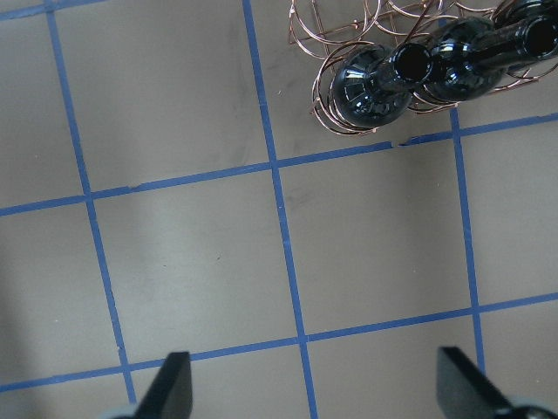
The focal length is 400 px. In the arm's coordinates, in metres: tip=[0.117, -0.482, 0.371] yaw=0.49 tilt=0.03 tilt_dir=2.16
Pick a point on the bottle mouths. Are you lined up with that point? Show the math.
Bottle mouths: pixel (412, 63)
Going straight down, the gripper lands at: (291, 235)
Offset right in the image: about 0.075 m
Offset up in the image: about 0.146 m
Image right, in the arm's axes = (cos(yaw), sin(yaw)) = (cos(0.49), sin(0.49)) = (0.882, 0.471)
Image up, in the arm's axes = (-sin(yaw), cos(yaw)) = (-0.471, 0.882)
Move = offset right * image right + offset up * image up = 0.075 * (0.882, 0.471) + 0.146 * (-0.471, 0.882) = (-0.003, 0.164) m
Target = tip + move = (0.117, -0.482) + (-0.003, 0.164) = (0.114, -0.318) m
Length of the move = sqrt((-0.003)^2 + 0.164^2) = 0.164 m
Lined up (within 0.02 m)? 0.164 >= 0.02, so no
